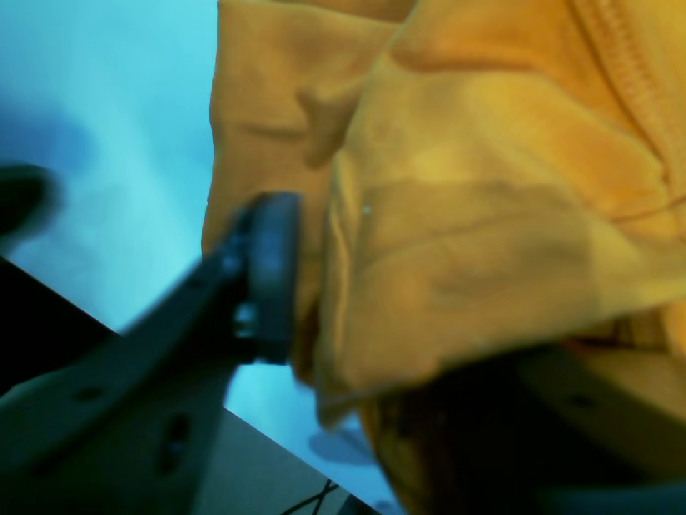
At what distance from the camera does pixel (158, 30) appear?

around 21.0 centimetres

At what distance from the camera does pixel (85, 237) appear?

around 28.3 centimetres

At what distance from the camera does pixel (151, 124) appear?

around 22.8 centimetres

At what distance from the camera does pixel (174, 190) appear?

around 23.1 centimetres

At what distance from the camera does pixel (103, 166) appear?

around 25.7 centimetres

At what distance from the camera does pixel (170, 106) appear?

around 21.9 centimetres

